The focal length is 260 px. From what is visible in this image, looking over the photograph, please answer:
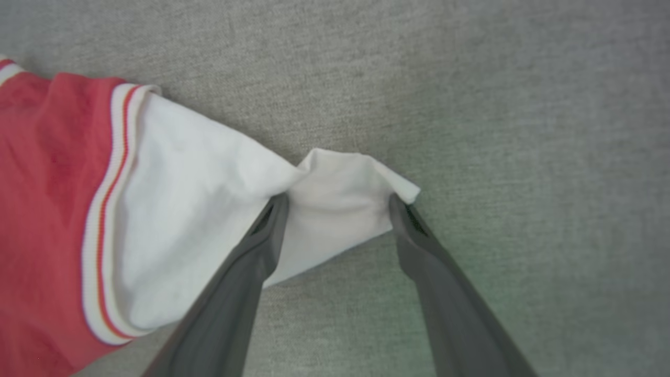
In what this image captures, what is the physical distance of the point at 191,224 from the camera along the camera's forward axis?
100mm

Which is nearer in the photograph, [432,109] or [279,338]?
[432,109]

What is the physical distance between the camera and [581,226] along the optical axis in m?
0.086

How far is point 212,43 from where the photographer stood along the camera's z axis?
97mm

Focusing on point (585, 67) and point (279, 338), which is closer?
point (585, 67)

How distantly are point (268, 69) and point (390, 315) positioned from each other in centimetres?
10.6

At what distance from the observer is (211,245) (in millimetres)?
104

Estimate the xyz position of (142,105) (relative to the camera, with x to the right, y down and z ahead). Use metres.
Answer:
(-0.074, -0.031, 0.097)

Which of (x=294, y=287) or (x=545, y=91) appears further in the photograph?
(x=294, y=287)

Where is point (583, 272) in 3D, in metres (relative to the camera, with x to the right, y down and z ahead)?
(0.090, 0.031, 0.087)

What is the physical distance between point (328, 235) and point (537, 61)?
0.094 m

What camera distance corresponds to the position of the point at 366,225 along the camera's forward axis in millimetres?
98

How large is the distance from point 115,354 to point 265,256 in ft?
0.412

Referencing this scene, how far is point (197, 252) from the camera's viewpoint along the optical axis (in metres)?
0.105

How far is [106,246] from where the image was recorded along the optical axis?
0.102m

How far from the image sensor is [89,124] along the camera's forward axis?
9.9 centimetres

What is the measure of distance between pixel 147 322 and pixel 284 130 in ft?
0.348

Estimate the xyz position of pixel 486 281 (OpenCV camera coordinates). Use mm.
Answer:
(56, 36, 92)

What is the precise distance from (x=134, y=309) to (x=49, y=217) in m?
0.054

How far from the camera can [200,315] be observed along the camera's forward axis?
5.9 centimetres

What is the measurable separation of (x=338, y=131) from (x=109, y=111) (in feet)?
0.294
